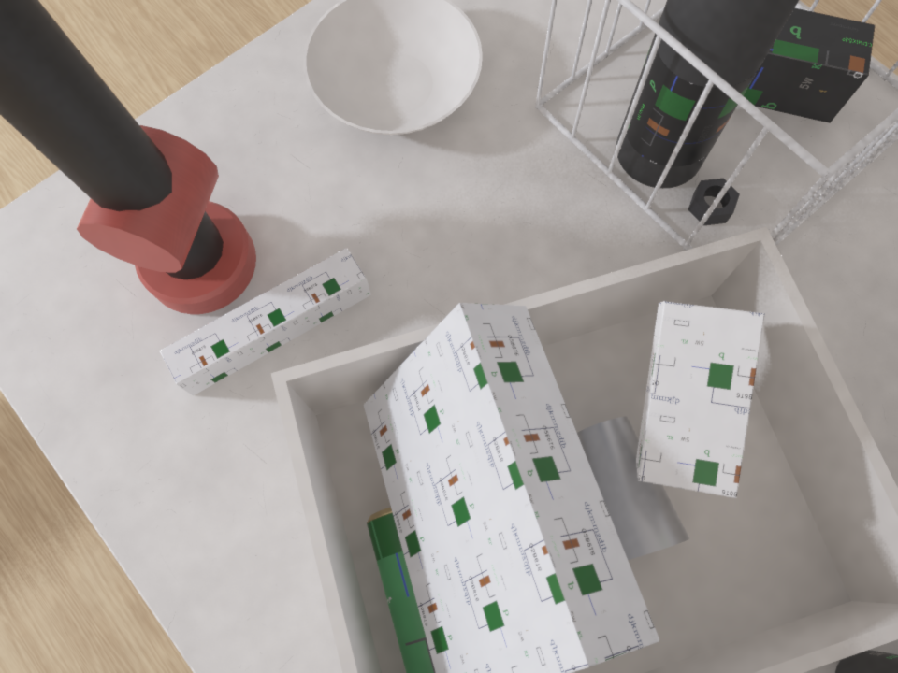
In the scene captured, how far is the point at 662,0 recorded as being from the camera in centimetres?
78.9

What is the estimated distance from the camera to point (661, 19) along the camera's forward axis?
1.860 feet

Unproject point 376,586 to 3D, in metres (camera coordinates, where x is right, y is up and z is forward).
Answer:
(-0.060, -0.207, 0.598)

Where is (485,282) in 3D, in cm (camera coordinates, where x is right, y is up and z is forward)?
(3.4, 5.1, 68.6)

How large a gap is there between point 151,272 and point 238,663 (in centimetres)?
34.5

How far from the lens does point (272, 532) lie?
2.022ft

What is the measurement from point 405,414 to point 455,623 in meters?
0.151

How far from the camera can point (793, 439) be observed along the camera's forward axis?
1.985ft

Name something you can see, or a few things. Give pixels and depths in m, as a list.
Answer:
- cup (628, 496): 0.557 m

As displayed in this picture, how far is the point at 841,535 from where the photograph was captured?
1.888ft

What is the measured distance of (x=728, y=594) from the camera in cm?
59.3

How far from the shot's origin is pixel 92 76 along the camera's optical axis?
0.448m

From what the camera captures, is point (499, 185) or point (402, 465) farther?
point (499, 185)

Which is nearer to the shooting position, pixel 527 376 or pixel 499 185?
pixel 527 376

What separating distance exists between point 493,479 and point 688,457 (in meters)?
0.138

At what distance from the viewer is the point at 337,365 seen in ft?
1.763

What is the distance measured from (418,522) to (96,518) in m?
0.297
